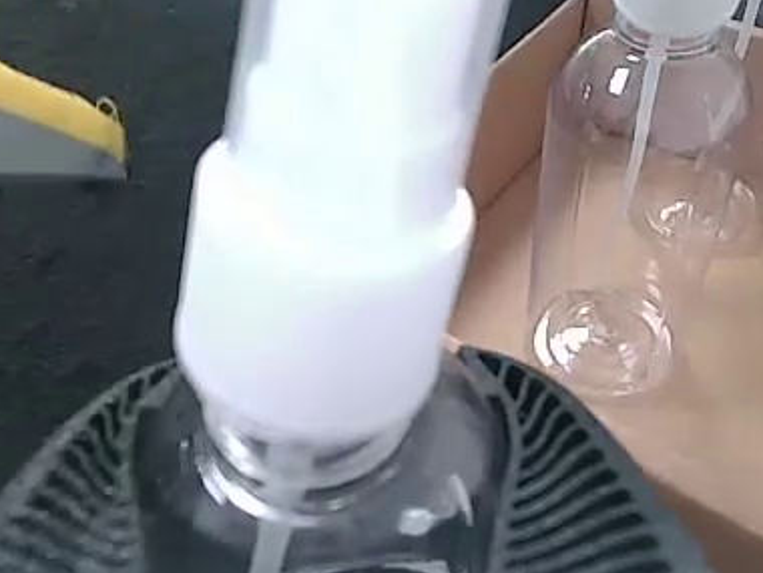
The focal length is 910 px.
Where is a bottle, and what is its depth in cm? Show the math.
Location: (647, 119)
Edge pixels: (564, 64), (747, 90)
Span in the image = √((747 − 564)² + (90 − 64)²) = 185 px
Physical span ≈ 3.5 cm
Distance from the camera = focal length × physical span / span in the image = 910 × 3.5 / 185 = 17.2 cm
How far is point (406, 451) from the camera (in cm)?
9.7
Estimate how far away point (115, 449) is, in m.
0.103
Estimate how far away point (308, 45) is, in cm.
7.5
